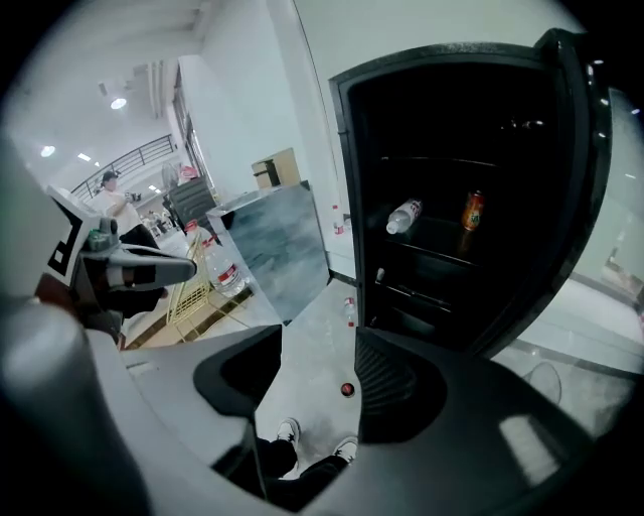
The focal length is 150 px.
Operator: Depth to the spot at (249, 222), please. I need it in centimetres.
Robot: 64.2 centimetres.
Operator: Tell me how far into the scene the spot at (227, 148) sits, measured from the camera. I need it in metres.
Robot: 1.240 metres.
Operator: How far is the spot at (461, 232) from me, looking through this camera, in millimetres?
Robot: 384 millimetres.
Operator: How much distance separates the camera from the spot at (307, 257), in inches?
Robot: 38.5 inches.
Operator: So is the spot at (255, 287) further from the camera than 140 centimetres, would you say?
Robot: No.
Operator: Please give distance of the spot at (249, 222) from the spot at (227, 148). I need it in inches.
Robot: 51.1 inches.
